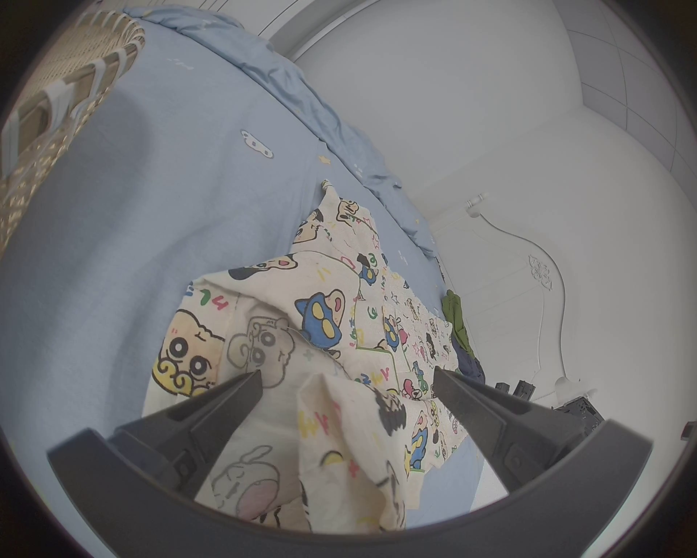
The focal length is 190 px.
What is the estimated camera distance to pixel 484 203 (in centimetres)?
113.7

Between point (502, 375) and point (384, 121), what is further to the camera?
point (384, 121)

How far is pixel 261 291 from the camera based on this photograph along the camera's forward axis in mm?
93

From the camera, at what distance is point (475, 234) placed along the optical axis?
1.101 meters

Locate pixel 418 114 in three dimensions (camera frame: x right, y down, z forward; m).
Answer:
(0.536, -1.256, 1.105)

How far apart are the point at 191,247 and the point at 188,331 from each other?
5.0 centimetres

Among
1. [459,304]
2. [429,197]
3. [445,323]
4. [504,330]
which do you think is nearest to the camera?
[445,323]

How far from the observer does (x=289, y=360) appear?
101 millimetres

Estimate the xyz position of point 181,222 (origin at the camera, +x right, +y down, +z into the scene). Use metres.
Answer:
(-0.101, -0.034, 0.088)

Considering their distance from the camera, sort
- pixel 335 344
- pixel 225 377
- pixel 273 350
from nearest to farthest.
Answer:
pixel 225 377 → pixel 273 350 → pixel 335 344

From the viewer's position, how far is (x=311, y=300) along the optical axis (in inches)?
4.44

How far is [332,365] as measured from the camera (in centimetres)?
13.5

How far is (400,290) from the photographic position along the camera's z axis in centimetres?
32.8

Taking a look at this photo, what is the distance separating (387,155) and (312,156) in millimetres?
1385

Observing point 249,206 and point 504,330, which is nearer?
point 249,206

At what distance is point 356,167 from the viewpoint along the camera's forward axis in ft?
1.605

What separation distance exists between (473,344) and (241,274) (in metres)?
1.145

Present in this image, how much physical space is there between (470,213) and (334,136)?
1196 millimetres

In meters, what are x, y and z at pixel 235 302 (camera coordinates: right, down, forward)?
(-0.059, 0.012, 0.089)

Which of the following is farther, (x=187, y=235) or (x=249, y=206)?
(x=249, y=206)

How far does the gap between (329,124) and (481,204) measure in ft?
4.148

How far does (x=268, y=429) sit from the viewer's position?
0.237 ft

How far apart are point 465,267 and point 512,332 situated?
1.564 feet
